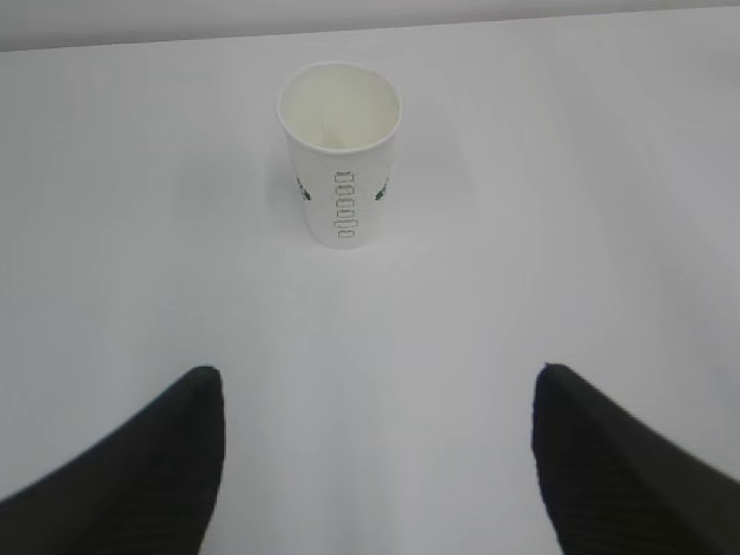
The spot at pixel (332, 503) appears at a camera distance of 346 millimeters.
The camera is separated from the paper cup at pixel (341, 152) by 349 millimeters.
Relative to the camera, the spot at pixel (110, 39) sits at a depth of 622 millimeters.
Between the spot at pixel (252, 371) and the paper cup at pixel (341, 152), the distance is 159 millimeters.
